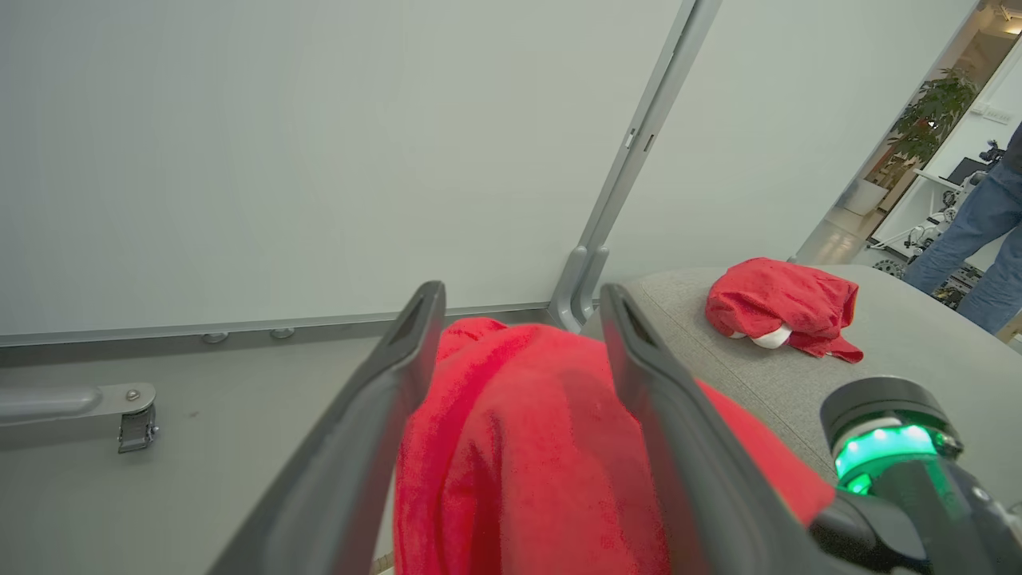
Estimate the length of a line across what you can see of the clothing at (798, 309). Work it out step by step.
Physical size ≈ 18.5 cm
Endpoints: (710, 290), (852, 321)
Size in pixels = √((852 − 710)² + (321 − 290)²) = 145 px
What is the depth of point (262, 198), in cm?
49.3
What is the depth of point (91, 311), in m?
0.476
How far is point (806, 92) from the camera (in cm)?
85.0
